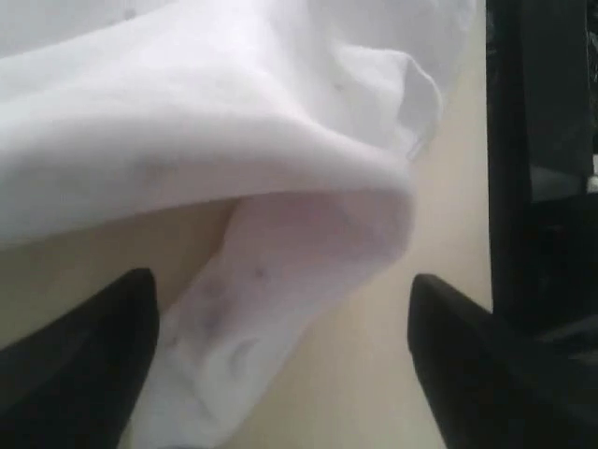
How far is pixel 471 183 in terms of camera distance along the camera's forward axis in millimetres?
258

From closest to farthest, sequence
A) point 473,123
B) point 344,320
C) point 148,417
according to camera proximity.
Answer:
point 148,417 → point 344,320 → point 473,123

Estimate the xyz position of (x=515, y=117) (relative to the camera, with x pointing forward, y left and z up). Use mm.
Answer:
(406, -191, 75)

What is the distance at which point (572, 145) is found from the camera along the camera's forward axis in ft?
1.471

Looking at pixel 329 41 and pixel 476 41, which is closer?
pixel 329 41

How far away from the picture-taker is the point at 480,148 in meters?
0.272

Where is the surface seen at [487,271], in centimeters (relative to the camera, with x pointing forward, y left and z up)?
(24.7, -10.1, -3.6)

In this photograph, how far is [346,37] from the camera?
0.741 ft

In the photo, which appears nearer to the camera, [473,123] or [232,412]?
[232,412]

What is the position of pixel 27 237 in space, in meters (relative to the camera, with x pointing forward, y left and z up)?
(0.130, 0.075, -0.009)

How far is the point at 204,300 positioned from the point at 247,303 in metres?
0.015

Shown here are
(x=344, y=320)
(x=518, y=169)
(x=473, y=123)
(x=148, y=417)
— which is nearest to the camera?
(x=148, y=417)

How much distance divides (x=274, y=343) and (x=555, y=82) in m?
0.368

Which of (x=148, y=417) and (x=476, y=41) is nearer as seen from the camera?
(x=148, y=417)

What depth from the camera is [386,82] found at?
22.9 centimetres

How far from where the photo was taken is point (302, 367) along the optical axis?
0.169m

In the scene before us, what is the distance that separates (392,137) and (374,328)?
0.308 feet

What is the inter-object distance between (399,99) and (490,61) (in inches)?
6.74

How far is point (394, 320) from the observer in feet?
0.654

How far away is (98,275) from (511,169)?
385 mm

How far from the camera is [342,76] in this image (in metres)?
0.215

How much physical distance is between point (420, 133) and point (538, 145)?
0.781 ft

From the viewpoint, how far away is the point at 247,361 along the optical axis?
0.155m
